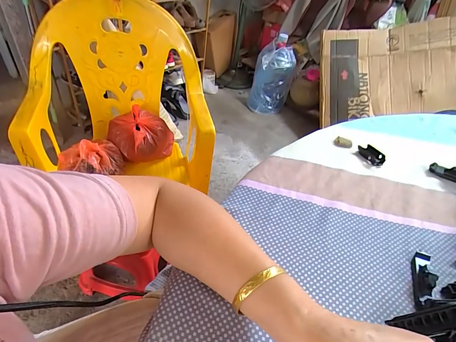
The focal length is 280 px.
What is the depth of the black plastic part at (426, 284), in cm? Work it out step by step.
Edge pixels: (417, 251), (422, 308)
Physical size ≈ 6.2 cm
Size in the image = √((422 - 417)² + (308 - 251)²) = 57 px
Depth = focal length · physical size / size in the image = 280 · 6.2 / 57 = 30.5 cm
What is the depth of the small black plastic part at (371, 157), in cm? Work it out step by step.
Edge pixels: (357, 145), (383, 163)
Physical size ≈ 5.0 cm
Size in the image = √((383 - 357)² + (163 - 145)²) = 32 px
Depth = focal length · physical size / size in the image = 280 · 5.0 / 32 = 43.8 cm
